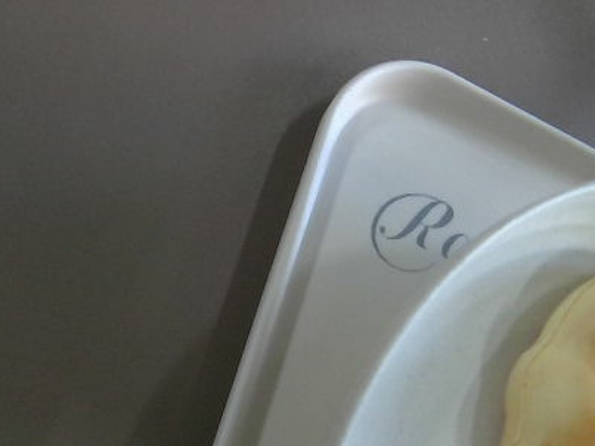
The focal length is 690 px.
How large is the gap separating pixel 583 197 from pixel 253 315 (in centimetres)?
10.2

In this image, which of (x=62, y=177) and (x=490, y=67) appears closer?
(x=62, y=177)

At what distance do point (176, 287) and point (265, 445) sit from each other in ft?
0.172

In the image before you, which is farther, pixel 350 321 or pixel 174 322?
pixel 350 321

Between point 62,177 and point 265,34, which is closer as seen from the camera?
point 62,177

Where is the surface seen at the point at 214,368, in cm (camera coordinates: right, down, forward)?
(-2.4, 4.2, 19.4)

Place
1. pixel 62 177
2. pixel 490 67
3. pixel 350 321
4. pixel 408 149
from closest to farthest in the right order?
pixel 62 177, pixel 350 321, pixel 408 149, pixel 490 67

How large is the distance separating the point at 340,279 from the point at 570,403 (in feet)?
0.238

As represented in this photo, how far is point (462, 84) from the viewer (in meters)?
0.242

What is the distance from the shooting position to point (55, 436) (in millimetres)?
173

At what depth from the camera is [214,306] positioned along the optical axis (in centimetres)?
19.8

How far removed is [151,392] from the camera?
0.186 meters

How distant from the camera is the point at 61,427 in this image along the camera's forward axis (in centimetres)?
17.4

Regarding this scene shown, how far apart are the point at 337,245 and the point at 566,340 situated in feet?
0.234

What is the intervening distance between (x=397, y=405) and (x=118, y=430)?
7.6cm

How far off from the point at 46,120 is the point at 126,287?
0.052 m

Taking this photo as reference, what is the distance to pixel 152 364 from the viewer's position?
0.188 metres

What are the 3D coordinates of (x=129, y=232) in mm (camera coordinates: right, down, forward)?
(-48, 3, 192)

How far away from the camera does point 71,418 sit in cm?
17.6

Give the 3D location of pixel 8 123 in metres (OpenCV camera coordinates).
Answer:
(-0.079, -0.027, 0.184)

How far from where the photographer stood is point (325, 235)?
217 millimetres

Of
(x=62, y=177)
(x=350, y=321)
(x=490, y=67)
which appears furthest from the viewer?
(x=490, y=67)

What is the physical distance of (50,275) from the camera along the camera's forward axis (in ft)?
0.594
